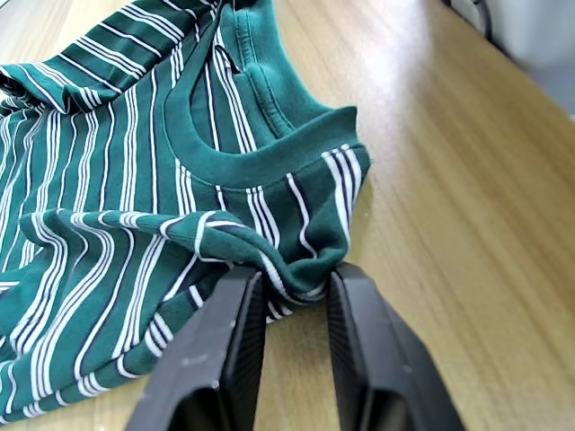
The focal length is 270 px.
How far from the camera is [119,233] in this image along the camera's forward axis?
12.7 cm

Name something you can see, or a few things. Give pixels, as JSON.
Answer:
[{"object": "T-shirt", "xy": [108, 207]}]

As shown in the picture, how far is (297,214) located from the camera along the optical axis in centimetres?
10.1

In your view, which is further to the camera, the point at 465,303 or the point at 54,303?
the point at 54,303

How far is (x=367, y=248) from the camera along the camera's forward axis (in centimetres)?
9.8

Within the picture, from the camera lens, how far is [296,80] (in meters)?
0.13

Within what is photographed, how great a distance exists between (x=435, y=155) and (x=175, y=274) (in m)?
0.11

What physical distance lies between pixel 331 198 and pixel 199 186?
0.212ft

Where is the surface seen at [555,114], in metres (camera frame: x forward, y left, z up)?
(0.091, -0.090, 0.041)

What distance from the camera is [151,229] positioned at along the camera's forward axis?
11.5cm

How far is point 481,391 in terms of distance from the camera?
72mm

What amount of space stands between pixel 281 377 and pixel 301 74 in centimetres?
14.2

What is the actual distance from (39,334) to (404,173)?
0.17 metres

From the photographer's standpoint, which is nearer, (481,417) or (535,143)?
(481,417)

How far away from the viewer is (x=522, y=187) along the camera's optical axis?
3.42 inches

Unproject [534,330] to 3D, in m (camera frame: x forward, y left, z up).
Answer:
(0.071, -0.064, -0.026)

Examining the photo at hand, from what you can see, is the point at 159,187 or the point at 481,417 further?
the point at 159,187

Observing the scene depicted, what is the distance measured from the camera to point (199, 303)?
0.10 m
